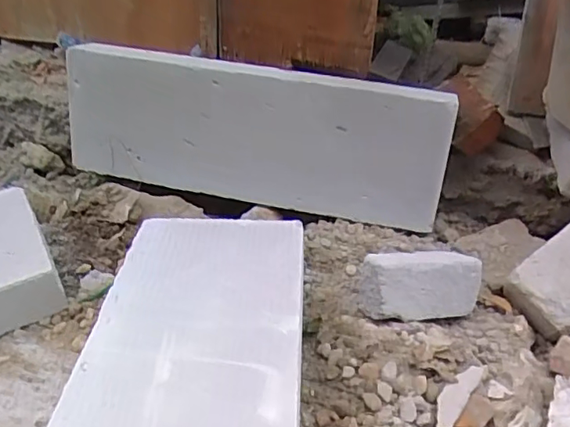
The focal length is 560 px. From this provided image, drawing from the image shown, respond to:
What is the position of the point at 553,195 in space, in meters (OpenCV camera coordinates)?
(0.411, -0.027, 0.856)

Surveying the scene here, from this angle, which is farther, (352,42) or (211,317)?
(352,42)

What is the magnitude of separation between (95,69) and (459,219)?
1.972 ft

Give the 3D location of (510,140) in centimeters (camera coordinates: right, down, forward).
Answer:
(34.4, -11.1, 85.0)

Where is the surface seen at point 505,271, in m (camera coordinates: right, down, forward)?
(0.306, 0.081, 0.777)

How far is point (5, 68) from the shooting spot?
1027mm

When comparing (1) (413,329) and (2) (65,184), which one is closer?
(1) (413,329)

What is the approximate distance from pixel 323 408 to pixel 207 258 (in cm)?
20.3

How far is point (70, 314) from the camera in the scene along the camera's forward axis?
704 millimetres

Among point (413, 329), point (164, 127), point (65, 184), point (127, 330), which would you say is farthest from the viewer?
point (65, 184)

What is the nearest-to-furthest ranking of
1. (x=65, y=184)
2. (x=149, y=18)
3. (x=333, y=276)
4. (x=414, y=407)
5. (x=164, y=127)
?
(x=414, y=407)
(x=333, y=276)
(x=164, y=127)
(x=65, y=184)
(x=149, y=18)

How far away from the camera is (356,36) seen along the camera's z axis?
960mm

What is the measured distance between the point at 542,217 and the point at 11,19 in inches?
40.16

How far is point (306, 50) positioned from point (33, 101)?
47.5 centimetres

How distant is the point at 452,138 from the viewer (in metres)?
0.811

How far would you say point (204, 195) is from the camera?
87.8 cm

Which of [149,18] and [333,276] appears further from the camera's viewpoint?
[149,18]

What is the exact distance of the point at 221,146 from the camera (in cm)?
84.6

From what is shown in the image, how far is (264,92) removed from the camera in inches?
30.50

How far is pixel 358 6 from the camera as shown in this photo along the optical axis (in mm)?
911

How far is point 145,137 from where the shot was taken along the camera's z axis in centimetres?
84.8

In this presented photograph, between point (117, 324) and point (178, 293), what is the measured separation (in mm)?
65

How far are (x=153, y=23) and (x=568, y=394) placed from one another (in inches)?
36.21
